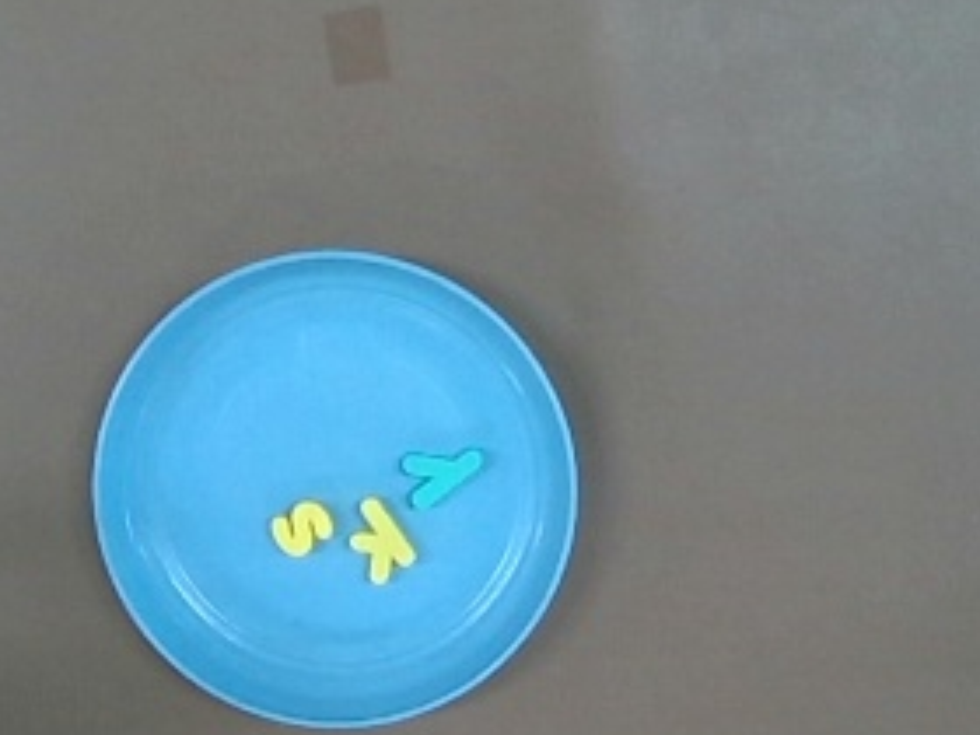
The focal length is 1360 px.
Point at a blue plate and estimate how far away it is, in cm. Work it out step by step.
Pixel: (337, 498)
Endpoints: (92, 490), (575, 490)
Apparent size = 575 − 92 = 483 px
Real size ≈ 19.8 cm
Depth = focal length × real size / apparent size = 1360 × 19.8 / 483 = 55.8 cm
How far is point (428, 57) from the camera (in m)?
0.560
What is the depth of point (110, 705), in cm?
58.8
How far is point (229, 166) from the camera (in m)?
0.565
